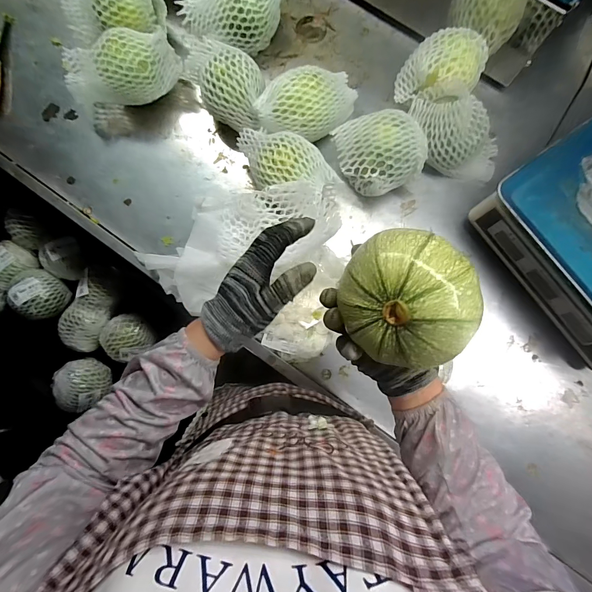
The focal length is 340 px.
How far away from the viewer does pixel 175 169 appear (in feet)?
1.978

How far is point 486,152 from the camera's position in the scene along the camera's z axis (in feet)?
1.940

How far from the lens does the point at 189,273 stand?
1.712ft

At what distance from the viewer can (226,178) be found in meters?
0.601

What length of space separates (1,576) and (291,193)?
47.0 cm

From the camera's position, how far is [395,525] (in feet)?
0.666

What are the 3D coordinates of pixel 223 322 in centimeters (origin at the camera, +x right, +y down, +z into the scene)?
(-6.6, 2.4, 30.8)

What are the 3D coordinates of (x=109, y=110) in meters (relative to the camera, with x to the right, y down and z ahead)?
(-0.345, -0.344, 0.629)

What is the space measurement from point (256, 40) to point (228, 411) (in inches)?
24.06

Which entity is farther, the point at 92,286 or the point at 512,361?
the point at 92,286

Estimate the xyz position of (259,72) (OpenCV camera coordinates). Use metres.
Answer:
(-0.060, -0.363, 0.552)

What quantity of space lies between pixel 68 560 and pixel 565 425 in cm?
65.2

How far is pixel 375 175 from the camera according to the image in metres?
0.518

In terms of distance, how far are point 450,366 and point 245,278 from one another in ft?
1.320

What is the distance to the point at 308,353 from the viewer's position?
546mm

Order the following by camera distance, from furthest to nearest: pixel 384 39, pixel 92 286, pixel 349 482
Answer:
pixel 92 286
pixel 384 39
pixel 349 482

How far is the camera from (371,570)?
18.0 cm

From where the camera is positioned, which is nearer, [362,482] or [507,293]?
[362,482]

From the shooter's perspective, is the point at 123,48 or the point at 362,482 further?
the point at 123,48

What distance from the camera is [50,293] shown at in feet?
2.376

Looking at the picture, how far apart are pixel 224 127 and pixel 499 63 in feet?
1.640

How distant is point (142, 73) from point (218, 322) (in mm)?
491

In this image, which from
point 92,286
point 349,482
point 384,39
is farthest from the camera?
point 92,286
